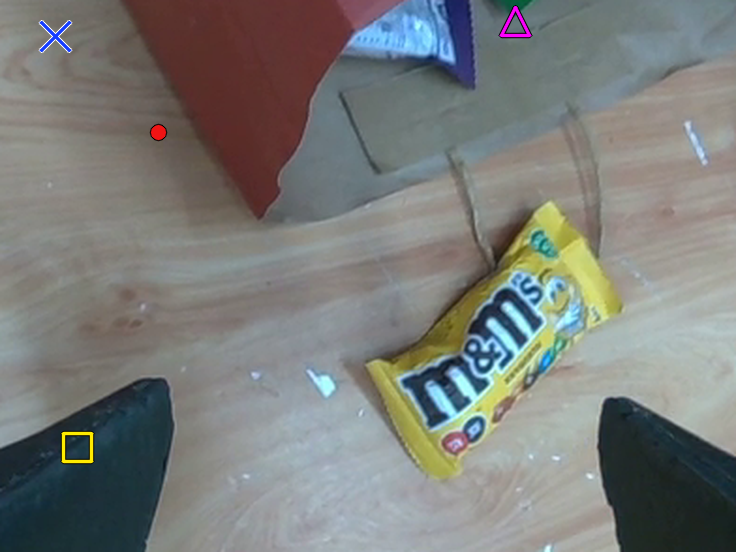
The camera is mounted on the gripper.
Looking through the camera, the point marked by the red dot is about 29.9 centimeters away.
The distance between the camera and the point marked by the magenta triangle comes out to 36.7 centimeters.
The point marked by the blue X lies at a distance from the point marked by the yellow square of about 23.2 centimeters.
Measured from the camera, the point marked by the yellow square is 10.6 centimeters away.
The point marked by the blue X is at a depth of 29.0 centimeters.
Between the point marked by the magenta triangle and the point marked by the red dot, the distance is 18.4 centimeters.
